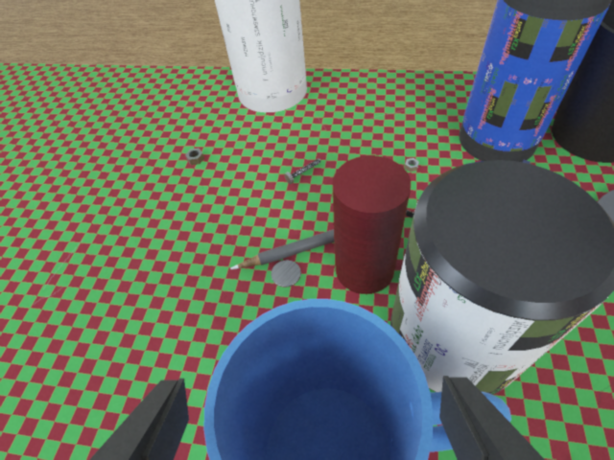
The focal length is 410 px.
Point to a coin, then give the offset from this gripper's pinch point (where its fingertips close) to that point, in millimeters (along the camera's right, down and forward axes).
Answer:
[286, 273], offset (-16, -17, 159)

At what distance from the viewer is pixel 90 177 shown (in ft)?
1.12

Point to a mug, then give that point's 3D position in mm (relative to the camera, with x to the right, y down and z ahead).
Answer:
[322, 390], at (9, 88, 222)

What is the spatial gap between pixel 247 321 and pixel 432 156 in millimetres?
195

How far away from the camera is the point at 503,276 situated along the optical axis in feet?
0.45

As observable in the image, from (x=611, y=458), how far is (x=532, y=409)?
1.48 inches

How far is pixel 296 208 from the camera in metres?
0.31

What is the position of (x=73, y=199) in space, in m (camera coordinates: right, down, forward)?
(-0.189, -0.025, 0.329)

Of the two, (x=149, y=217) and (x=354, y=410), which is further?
(x=149, y=217)

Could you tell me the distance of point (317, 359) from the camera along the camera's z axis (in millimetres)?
184

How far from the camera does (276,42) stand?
326mm

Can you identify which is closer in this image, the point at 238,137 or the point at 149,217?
the point at 149,217

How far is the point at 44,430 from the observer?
0.22 m

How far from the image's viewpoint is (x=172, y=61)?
84.86 inches

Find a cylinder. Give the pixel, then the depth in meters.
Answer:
(368, 220), 0.197 meters

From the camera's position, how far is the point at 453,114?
0.36m

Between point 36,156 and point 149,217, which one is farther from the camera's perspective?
point 36,156

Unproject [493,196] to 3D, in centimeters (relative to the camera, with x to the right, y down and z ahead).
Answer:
(7.3, -1.3, 15.9)

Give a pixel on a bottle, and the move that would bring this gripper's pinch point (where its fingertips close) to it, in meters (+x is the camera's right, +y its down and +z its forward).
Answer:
(526, 74), offset (0.136, -0.144, 0.144)

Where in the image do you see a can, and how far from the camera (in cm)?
(499, 270), 14.0 cm

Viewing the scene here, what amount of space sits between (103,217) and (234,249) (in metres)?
0.11

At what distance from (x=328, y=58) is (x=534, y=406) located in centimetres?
208.4

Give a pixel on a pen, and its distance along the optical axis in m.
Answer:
(289, 249), 0.275 m
